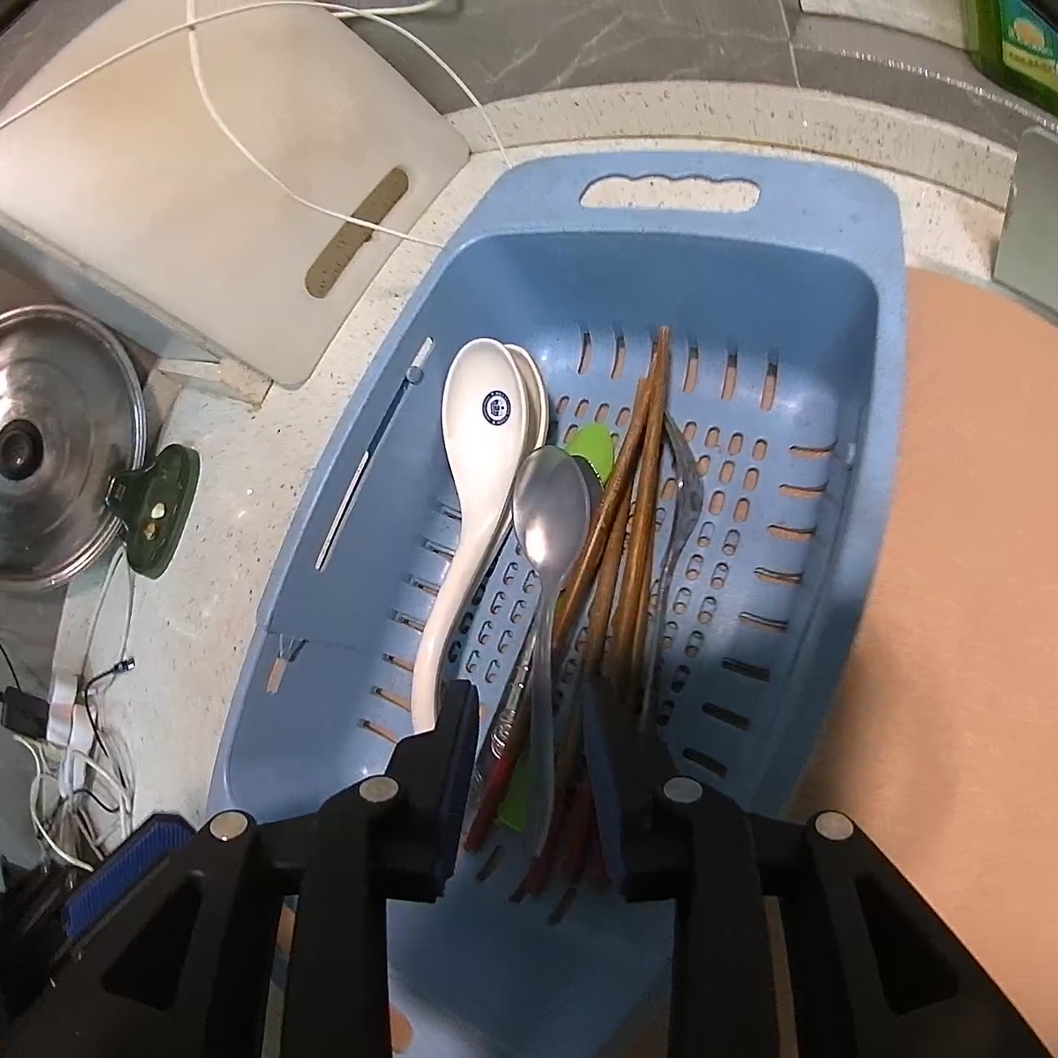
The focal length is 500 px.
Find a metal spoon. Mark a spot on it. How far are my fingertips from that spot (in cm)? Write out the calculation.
Where the fingertips would meet: pixel (534, 704), depth: about 12.9 cm
Metal spoon: pixel (552, 494), depth: about 19.1 cm
Ahead = object depth - fingertip depth = 19.1 - 12.9 = 6.2 cm
Right of the fingertips: about 0.7 cm
Down from the fingertips: about -6.4 cm
Straight-line distance = sqrt(ahead^2 + right^2 + down^2) = sqrt(6.2^2 + 0.7^2 + (-6.4)^2) = 8.9 cm
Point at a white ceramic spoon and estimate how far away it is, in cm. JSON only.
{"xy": [488, 413], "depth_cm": 20.6}
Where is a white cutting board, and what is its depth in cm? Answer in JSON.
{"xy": [203, 240], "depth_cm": 22.8}
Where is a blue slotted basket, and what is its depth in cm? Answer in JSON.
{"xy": [778, 299], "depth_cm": 14.5}
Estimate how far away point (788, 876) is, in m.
0.062
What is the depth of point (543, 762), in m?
0.179
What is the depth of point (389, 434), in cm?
19.0
